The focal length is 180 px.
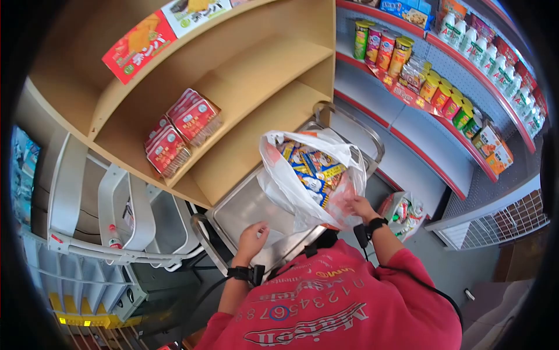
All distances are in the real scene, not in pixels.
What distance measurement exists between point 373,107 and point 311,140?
69.4 centimetres

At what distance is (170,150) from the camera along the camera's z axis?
475mm

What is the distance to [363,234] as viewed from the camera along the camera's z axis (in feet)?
1.477

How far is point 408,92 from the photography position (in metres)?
0.625

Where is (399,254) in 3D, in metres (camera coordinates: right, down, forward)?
(0.254, 0.178, 0.299)

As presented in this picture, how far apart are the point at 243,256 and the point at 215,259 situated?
0.190m

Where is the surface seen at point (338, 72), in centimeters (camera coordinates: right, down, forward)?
(41.8, -75.3, 116.7)

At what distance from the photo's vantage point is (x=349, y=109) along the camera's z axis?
1254 mm

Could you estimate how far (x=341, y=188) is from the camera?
2.249ft

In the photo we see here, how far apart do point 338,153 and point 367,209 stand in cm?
19.9

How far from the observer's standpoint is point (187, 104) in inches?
20.93

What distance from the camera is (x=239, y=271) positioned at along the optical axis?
0.389 m

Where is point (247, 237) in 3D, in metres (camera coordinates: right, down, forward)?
(-0.093, 0.169, 0.439)

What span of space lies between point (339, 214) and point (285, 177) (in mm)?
248

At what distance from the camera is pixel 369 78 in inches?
40.96

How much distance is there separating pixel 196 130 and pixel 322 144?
398 millimetres

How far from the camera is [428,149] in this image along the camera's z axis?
896 millimetres
